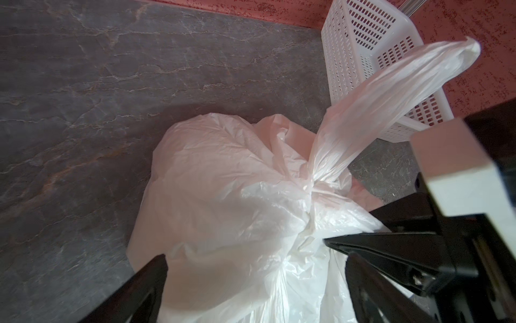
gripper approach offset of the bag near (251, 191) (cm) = 4.6
